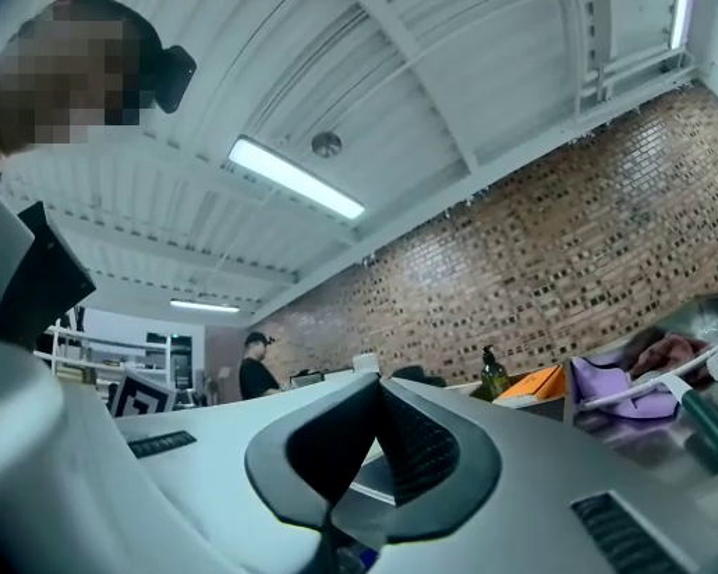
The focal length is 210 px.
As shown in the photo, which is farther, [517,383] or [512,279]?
[512,279]

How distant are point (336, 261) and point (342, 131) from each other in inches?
98.08

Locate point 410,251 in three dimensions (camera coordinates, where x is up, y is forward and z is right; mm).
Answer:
(524, 3004, 762)

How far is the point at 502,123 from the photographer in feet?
6.445

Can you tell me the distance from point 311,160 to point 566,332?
351.4cm

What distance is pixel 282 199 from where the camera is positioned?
119.13 inches

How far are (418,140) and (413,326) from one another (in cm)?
249.7

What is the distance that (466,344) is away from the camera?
7.189ft

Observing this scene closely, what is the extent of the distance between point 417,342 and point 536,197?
235.7cm

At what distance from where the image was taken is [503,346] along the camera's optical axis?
1.896 metres

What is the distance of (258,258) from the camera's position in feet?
14.916

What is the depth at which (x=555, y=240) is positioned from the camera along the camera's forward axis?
1679mm

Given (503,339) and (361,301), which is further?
(361,301)

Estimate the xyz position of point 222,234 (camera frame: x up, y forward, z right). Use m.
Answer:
(0.993, 3.731, -2.724)

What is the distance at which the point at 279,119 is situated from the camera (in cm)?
191.3

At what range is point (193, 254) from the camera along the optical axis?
3.948 metres

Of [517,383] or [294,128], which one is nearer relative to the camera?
[517,383]

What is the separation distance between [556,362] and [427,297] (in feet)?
5.450

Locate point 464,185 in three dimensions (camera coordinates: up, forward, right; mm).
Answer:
(1423, 2543, 1492)

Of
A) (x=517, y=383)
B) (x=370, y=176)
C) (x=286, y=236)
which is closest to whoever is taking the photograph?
(x=517, y=383)

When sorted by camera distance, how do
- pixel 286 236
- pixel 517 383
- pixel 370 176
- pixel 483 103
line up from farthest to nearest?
pixel 286 236 → pixel 370 176 → pixel 483 103 → pixel 517 383

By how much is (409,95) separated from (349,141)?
89.5cm

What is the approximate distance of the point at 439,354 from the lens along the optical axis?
2396mm
